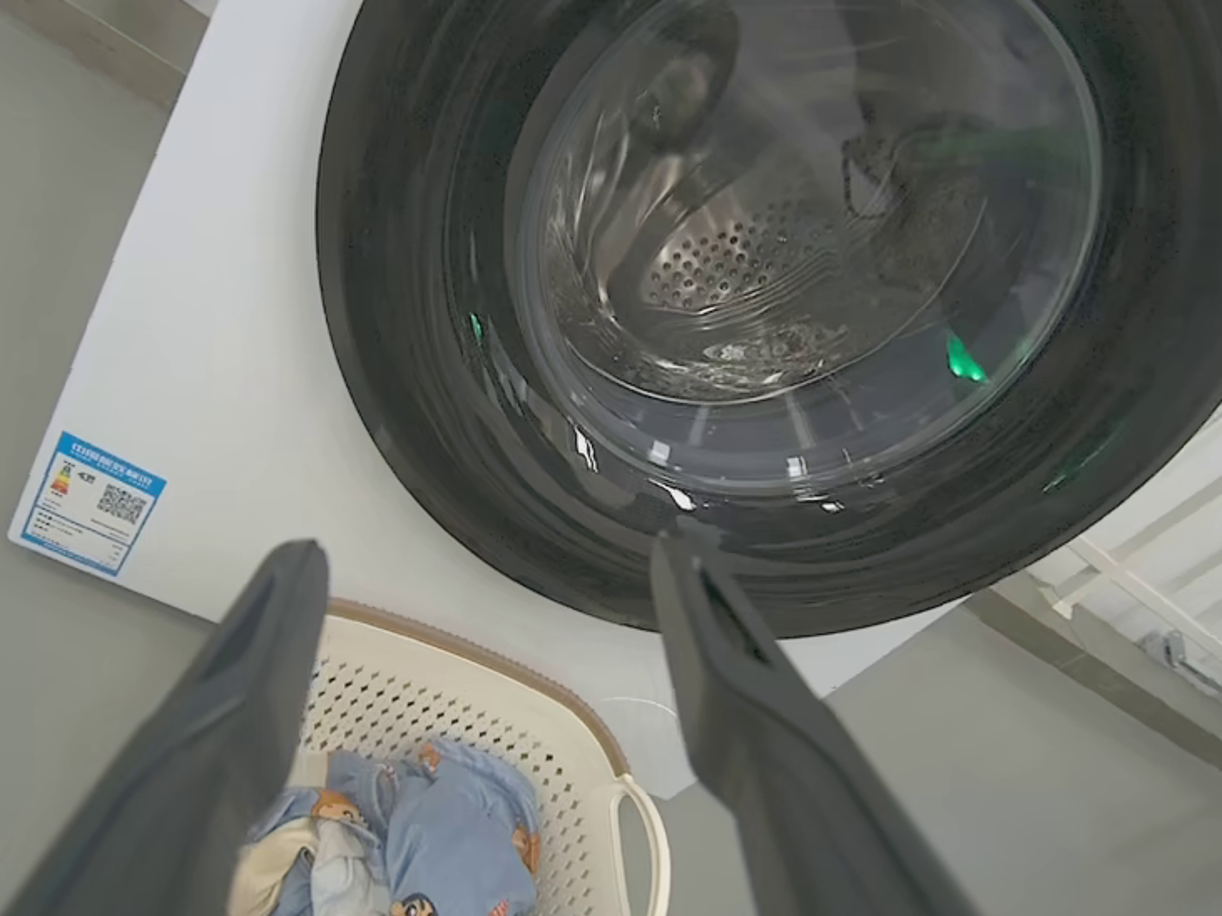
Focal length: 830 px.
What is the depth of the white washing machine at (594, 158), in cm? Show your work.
Physical size ~ 52.7 cm
Edges: (217, 12), (1219, 401)
Size in the image = sqrt((1219 - 217)**2 + (401 - 12)**2) = 1075 px
Depth = focal length * physical size / size in the image = 830 * 52.7 / 1075 = 40.7 cm
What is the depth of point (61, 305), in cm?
73.7
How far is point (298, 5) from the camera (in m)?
0.353
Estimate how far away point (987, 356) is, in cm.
46.1
